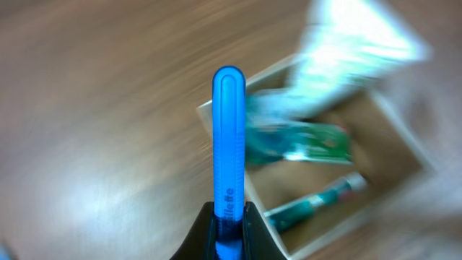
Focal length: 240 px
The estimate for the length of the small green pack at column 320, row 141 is 8.4 centimetres.
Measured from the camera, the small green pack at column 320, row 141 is 32.4 centimetres away.
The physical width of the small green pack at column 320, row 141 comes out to 5.3 centimetres.
